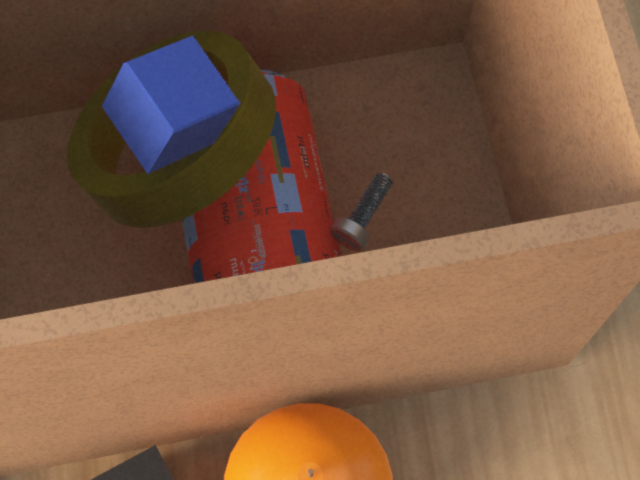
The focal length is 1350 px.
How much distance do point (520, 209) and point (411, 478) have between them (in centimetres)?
14.8

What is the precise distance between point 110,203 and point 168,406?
9.5 cm

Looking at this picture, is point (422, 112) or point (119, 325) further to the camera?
point (422, 112)

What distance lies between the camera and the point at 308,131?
67.3 cm

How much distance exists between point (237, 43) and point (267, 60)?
10.0 centimetres

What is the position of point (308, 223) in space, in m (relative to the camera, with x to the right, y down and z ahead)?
(-0.005, -0.008, 0.643)

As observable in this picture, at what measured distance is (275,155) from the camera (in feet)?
2.13

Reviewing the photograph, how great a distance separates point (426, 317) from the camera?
0.55m

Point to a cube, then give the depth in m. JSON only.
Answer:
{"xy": [170, 103], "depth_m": 0.546}

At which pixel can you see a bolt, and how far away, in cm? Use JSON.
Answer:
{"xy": [362, 214], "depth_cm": 65.1}

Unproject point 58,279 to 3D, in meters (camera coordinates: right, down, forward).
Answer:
(-0.136, 0.020, 0.700)

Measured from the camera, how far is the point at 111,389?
0.55 meters

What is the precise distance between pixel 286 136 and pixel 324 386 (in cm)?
12.3

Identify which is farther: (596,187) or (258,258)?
(258,258)

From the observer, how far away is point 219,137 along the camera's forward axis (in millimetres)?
590

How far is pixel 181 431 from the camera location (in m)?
0.66

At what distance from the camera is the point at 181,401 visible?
59.5cm

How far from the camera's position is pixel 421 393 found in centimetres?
68.8

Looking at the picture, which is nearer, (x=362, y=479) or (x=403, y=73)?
(x=362, y=479)
